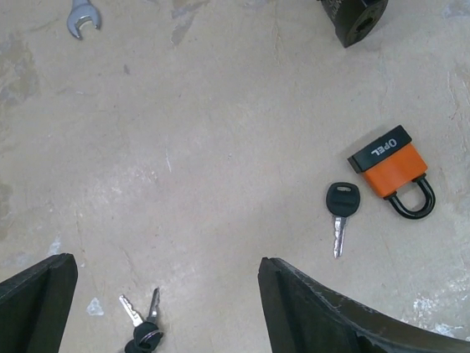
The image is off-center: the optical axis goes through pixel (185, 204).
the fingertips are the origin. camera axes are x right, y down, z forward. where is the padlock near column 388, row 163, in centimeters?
(16.7, -5.7, 13.2)
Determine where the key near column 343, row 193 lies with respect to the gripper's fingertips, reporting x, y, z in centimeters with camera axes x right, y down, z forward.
(14.1, -3.4, 15.3)
